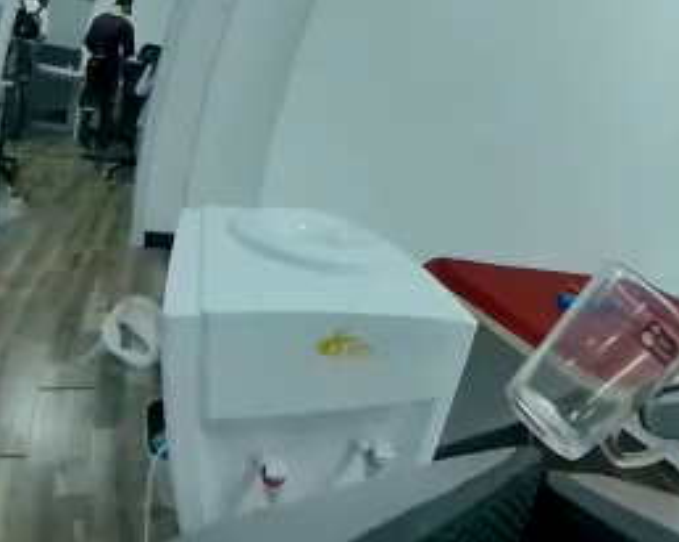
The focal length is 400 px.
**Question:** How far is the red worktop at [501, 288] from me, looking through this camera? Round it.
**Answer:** about 82 cm

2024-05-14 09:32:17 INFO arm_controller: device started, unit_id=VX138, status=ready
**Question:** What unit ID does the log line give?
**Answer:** VX138

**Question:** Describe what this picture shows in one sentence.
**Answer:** A white water dispenser stands against a pale wall in an office, with a tilted glass mug and a red surface to its right and people in the background on the left.

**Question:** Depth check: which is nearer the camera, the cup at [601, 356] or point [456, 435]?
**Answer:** the cup at [601, 356]

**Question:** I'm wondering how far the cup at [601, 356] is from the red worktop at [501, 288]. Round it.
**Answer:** about 69 cm

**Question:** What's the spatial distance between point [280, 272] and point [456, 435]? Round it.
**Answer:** about 104 cm

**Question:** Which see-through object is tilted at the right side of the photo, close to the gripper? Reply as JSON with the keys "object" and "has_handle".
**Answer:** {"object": "glass mug", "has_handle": true}

